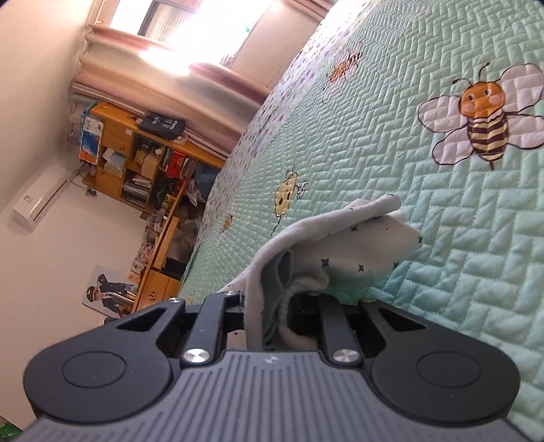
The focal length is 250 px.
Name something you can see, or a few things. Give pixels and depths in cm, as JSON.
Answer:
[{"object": "bedspread", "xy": [442, 238], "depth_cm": 14.9}, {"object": "cluttered wooden bookshelf", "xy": [143, 156], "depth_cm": 227.1}]

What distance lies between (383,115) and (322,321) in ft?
0.93

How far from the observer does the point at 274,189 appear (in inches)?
21.01

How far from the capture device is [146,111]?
2.12 m

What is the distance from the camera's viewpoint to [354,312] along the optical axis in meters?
0.08

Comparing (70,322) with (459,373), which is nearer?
(459,373)

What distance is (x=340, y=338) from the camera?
0.06 metres

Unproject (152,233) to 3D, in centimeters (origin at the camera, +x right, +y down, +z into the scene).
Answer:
(-120.5, 12.6, 235.7)

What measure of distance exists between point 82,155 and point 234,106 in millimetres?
1729

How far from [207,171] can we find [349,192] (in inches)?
87.52

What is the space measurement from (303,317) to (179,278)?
6.321 ft

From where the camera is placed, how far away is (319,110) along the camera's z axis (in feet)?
1.62

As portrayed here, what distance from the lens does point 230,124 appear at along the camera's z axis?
2178 millimetres

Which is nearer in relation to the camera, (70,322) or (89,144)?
(70,322)

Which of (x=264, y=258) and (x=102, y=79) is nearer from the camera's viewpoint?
(x=264, y=258)

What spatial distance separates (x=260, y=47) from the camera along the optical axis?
188.0 centimetres

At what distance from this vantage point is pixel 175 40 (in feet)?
7.64

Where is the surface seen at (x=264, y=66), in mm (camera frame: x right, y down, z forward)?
(-77, -1388, 1985)
